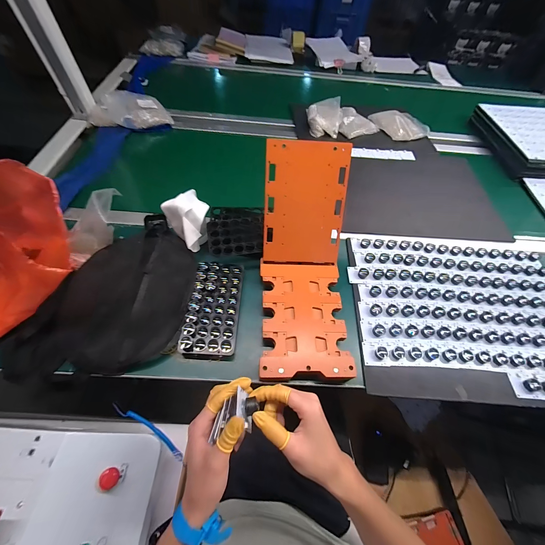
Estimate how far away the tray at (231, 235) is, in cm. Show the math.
Opposite edges: (206, 230), (263, 230)
True span ≈ 13.0 cm
Apparent span = 263 - 206 = 57 px
Focal length ≈ 250 px
Distance from the camera = focal length × true span / apparent span = 250 × 13.0 / 57 = 57.0 cm
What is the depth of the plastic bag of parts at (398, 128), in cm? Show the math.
Opposite edges: (367, 118), (429, 131)
True span ≈ 23.5 cm
Apparent span = √((429 - 367)² + (131 - 118)²) = 63 px
Distance from the camera = focal length × true span / apparent span = 250 × 23.5 / 63 = 93.3 cm
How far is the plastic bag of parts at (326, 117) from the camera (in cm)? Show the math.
Opposite edges: (335, 97), (335, 138)
True span ≈ 15.1 cm
Apparent span = 138 - 97 = 41 px
Distance from the camera = focal length × true span / apparent span = 250 × 15.1 / 41 = 92.1 cm
